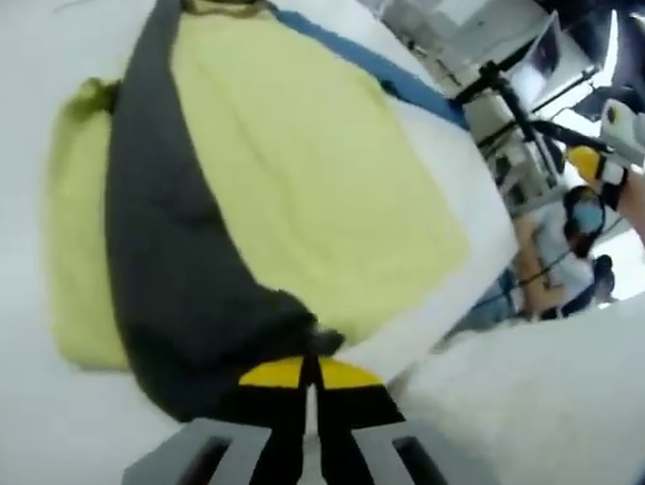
> Measure how far point 300,48 and point 267,248 are from each other. Give it in cm.
26 centimetres.
> how far behind point 267,248, depth-wise, is point 460,296 in cm?
9 centimetres.
> Is point 231,90 more in the foreground than point 300,48?
Yes.
> Depth check: is point 466,200 in front of point 374,220 from the camera's point of view?
No.
> Give the depth of point 417,244 relative to the camera. Give it in cm.
23 centimetres.
> Point 417,244 to point 374,220, how far in cm?
5 centimetres.
